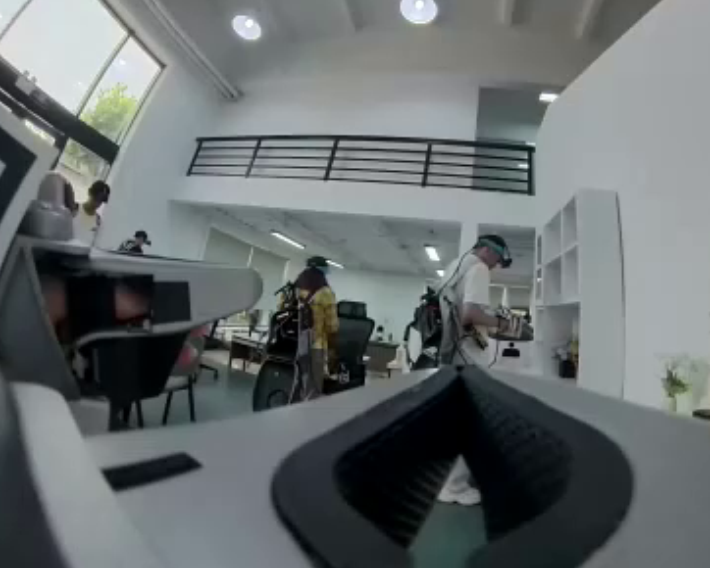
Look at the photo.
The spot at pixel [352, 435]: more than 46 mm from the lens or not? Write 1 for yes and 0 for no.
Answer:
1
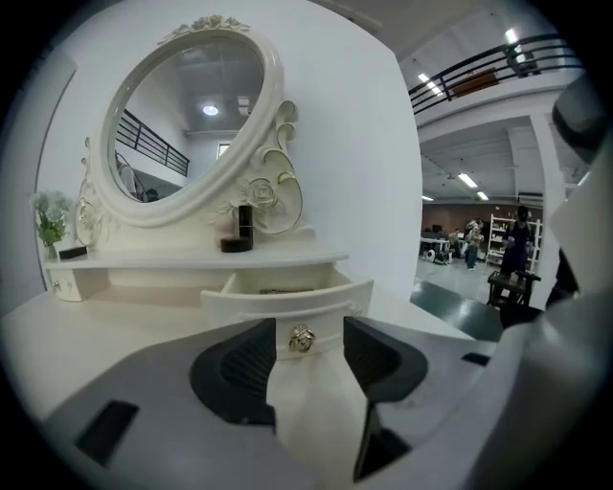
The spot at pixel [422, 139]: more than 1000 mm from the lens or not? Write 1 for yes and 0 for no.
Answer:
1
